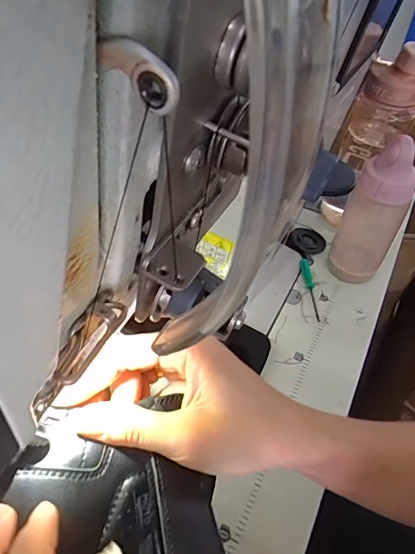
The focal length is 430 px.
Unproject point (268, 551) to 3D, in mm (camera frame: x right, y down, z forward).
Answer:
(52, 230, 365)

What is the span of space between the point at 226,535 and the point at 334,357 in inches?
8.77

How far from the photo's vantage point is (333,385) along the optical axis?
475mm

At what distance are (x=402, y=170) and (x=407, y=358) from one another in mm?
578

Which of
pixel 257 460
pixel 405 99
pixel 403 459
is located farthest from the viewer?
pixel 405 99

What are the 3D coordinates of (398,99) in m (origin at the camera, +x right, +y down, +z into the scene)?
(0.220, -0.204, 0.480)

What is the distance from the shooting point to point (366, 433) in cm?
29.0

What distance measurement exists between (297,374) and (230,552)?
0.19 m

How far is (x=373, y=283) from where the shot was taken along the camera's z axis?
1.822 feet

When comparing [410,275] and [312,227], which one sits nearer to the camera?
[312,227]

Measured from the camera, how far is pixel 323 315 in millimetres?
536

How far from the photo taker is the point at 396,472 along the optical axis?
0.30 metres

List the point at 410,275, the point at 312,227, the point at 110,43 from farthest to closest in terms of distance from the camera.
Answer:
1. the point at 410,275
2. the point at 312,227
3. the point at 110,43

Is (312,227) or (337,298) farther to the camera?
(312,227)

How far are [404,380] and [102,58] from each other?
964mm

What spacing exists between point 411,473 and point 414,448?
0.061 feet

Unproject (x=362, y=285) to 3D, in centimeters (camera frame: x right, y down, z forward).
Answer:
(20.6, 1.1, 56.0)

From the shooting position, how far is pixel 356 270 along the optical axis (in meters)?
0.56

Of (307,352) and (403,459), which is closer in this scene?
(403,459)

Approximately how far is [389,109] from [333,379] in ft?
1.06

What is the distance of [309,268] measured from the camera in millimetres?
579

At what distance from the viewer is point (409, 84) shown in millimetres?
469

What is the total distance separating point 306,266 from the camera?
0.58m
